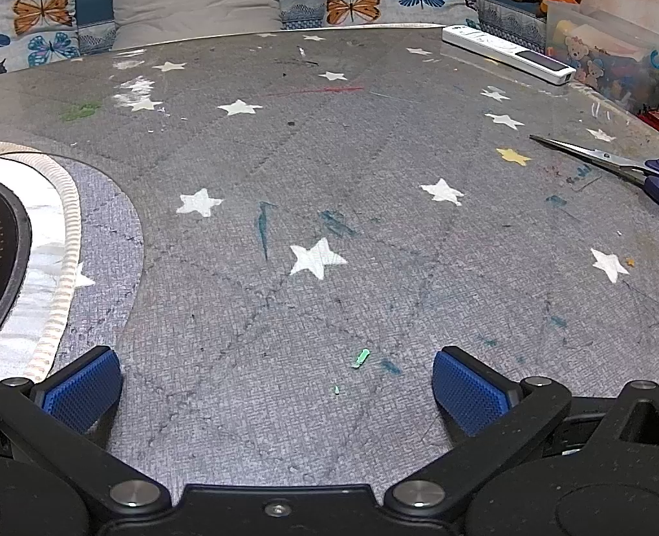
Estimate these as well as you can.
(1) depth of the point at (x=160, y=252)
(A) 7.8 inches
(B) 15.8 inches
(C) 32.0 inches
Solution: A
(2) distance the point at (x=75, y=323) and the point at (x=478, y=220)
(A) 7.4 inches
(B) 20.9 inches
(C) 35.0 inches
(D) 12.5 inches
Solution: A
(3) If I'm looking through this camera, how far away is the point at (x=485, y=331)?
(A) 6.9 inches
(B) 3.5 inches
Solution: A
